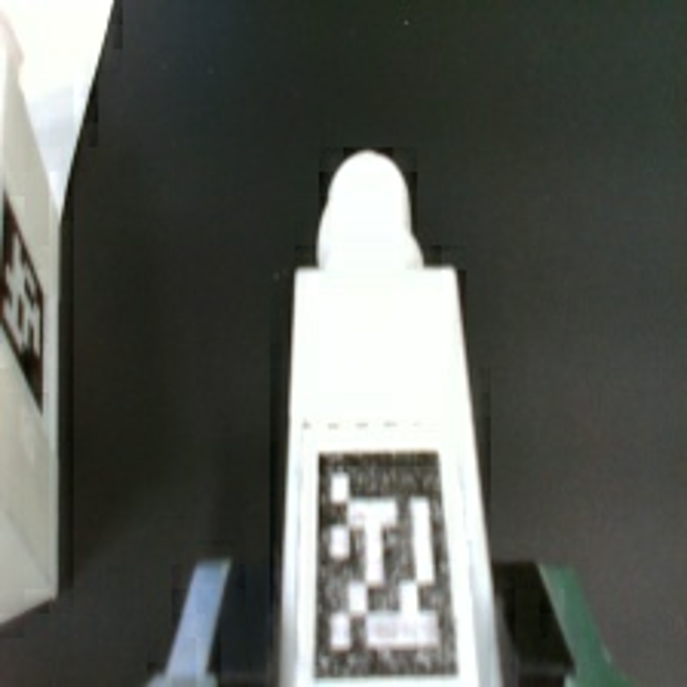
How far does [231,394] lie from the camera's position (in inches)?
4.53

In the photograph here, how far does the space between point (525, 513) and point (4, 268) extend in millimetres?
111

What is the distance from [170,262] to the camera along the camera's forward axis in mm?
128

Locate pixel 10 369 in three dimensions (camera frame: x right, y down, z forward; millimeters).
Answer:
(-63, 3, 90)

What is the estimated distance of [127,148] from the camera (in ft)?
0.464

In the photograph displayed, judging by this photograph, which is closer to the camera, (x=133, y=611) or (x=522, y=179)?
(x=133, y=611)

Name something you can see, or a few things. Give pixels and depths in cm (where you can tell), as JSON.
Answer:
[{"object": "small white stubby leg", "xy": [378, 400], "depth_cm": 7.2}, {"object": "rounded peg", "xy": [369, 200]}]

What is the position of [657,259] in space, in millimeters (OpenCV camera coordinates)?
(86, -12, 135)

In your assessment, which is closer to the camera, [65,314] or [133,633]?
[133,633]

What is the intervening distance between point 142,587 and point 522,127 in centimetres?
12.8

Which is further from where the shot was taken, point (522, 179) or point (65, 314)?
point (522, 179)

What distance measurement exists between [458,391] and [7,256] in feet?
0.290

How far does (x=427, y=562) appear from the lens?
0.064 metres

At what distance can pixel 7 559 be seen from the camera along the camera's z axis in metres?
0.086

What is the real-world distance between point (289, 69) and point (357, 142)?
0.029 m

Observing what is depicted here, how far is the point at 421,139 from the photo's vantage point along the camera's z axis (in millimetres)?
149

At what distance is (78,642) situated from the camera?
0.095m

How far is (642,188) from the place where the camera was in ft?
0.475
